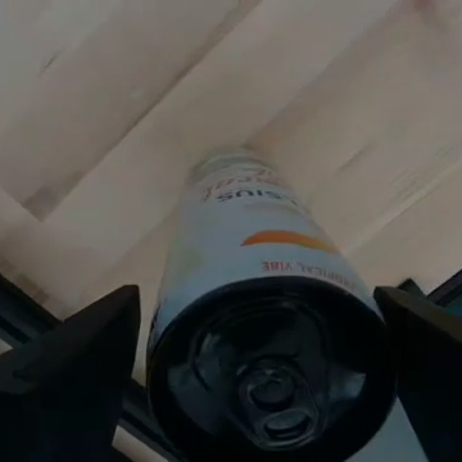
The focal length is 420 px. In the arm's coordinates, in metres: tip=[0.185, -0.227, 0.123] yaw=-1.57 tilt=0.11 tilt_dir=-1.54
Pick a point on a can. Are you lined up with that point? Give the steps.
Can: pixel (271, 371)
Going straight down, the gripper lands at: (265, 307)
Gap right in the picture: about -0.003 m
Gap up in the picture: about -0.003 m
Picture right, in the arm's axes = (cos(yaw), sin(yaw)) = (cos(-1.57), sin(-1.57)) = (0.001, -1.000)
Picture up, in the arm's axes = (-sin(yaw), cos(yaw)) = (1.000, 0.001)
Move = gap right * picture right + gap up * picture up = -0.003 * (0.001, -1.000) + (-0.003) * (1.000, 0.001) = (-0.003, 0.003) m
Target = tip + move = (0.185, -0.227) + (-0.003, 0.003) = (0.182, -0.224) m
Length of the move = sqrt((-0.003)^2 + 0.003^2) = 0.004 m
Lined up (within 0.02 m)? 0.004 < 0.02, so yes
